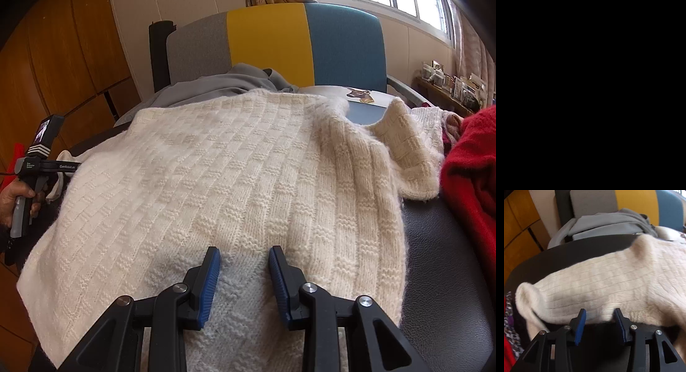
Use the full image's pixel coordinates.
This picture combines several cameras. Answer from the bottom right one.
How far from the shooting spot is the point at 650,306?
0.11 meters

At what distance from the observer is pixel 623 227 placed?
42.9cm

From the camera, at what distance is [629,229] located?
1.405ft

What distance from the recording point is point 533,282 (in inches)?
9.25

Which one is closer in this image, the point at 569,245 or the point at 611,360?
the point at 611,360

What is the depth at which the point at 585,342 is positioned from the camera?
11.5cm

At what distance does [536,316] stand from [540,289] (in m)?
0.06

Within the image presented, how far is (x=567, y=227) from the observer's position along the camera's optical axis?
1.664 ft

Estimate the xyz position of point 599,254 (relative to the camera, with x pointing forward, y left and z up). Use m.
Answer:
(0.227, -0.012, 0.073)

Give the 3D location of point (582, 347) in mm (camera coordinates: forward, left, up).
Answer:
(110, 22, -108)

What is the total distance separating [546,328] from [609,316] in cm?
12.9

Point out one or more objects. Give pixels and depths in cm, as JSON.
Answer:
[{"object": "cream sweater", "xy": [613, 288], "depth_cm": 13.7}]

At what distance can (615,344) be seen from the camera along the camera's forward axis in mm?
104

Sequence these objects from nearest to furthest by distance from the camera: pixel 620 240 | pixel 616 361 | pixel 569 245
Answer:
pixel 616 361 → pixel 620 240 → pixel 569 245

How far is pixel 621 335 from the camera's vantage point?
67 mm

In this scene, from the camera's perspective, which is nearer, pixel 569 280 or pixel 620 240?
pixel 569 280

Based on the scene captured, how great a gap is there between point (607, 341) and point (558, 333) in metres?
0.08

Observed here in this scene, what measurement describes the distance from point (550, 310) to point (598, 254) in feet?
0.59
